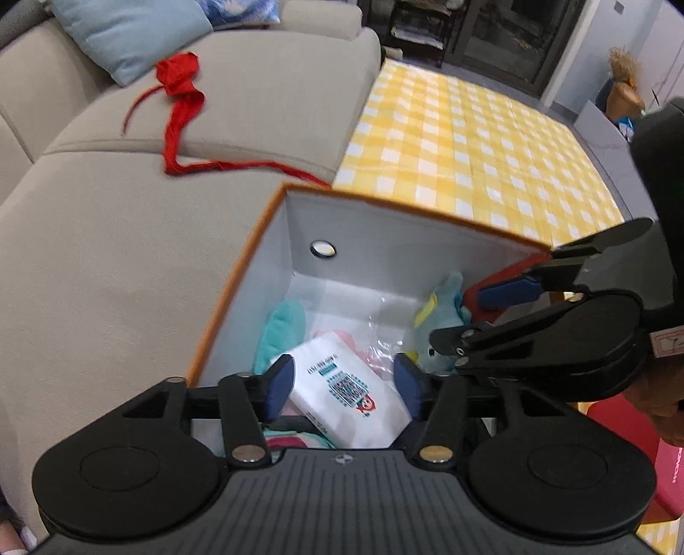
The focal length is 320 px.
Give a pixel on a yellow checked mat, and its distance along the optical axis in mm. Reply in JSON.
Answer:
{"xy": [470, 141], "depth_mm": 505}

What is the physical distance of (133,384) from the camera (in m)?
0.223

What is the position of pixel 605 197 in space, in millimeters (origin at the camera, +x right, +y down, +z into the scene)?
(610, -206, 535)

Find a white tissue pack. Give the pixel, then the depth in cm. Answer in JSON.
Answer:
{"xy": [351, 401], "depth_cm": 21.8}

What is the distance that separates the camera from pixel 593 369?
0.259 feet

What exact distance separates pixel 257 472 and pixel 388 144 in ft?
1.578

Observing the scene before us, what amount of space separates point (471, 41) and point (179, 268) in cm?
281.2

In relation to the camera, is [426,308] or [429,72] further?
[429,72]

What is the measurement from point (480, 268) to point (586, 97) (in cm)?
293.7

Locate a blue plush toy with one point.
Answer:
(440, 324)

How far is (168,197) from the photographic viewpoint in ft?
1.101

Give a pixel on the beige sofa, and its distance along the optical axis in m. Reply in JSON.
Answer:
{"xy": [107, 255], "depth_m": 0.281}

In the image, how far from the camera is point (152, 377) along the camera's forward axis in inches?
9.09

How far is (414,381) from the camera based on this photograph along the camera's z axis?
111 millimetres

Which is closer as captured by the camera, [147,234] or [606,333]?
[606,333]

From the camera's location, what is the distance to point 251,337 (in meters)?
0.225

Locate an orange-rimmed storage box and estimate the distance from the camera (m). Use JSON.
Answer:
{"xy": [384, 205], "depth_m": 0.224}

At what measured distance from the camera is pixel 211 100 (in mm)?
445

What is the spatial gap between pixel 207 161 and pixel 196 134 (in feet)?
0.257

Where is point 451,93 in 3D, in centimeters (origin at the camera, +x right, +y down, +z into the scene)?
(25.3, -45.2, 62.0)

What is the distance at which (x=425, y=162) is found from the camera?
440 millimetres

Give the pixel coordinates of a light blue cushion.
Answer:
(128, 33)

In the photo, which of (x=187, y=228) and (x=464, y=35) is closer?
(x=187, y=228)
